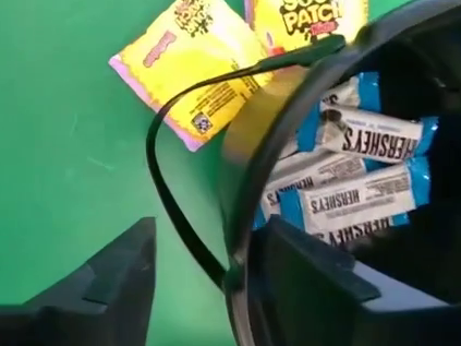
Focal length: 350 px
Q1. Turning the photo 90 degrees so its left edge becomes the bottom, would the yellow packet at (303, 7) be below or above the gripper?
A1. above

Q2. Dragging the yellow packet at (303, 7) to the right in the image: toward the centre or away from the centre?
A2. away from the centre

